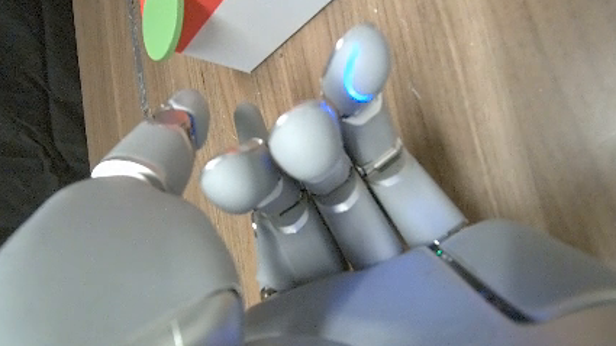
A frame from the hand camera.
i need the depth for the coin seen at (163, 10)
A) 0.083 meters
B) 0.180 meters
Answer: B
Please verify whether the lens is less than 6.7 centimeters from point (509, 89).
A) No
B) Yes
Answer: A
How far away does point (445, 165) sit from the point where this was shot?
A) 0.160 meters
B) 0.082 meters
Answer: A
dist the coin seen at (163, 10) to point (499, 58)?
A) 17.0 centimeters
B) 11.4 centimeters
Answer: A
